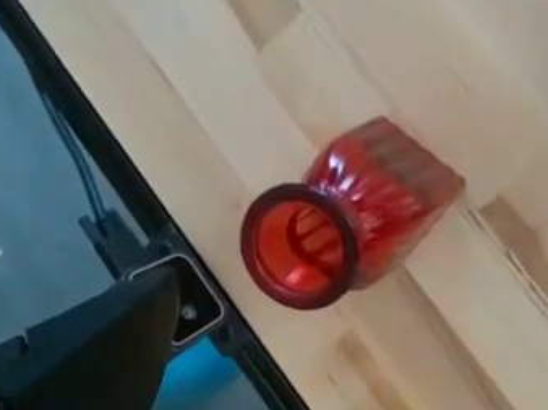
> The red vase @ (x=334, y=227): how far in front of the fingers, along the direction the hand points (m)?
Around 0.041m
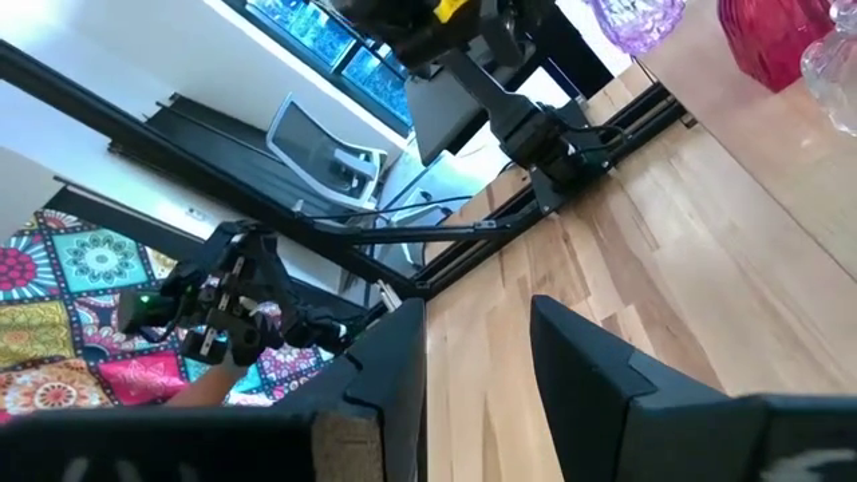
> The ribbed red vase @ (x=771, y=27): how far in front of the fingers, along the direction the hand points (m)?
Around 0.244m
